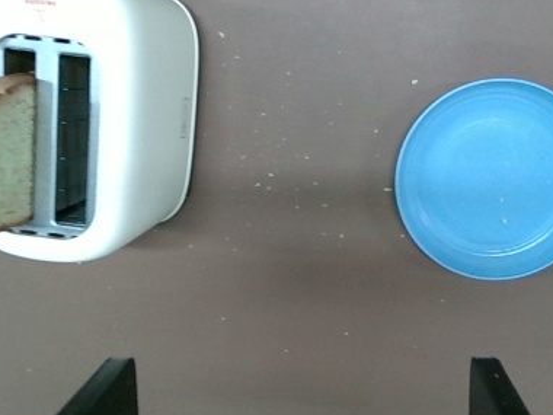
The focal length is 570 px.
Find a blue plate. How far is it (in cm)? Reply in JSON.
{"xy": [499, 163], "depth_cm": 55.8}
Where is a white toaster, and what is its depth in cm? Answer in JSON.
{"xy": [108, 44], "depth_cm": 40.2}
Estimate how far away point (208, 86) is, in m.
0.56
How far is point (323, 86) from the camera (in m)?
0.56
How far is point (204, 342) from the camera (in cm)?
60.7
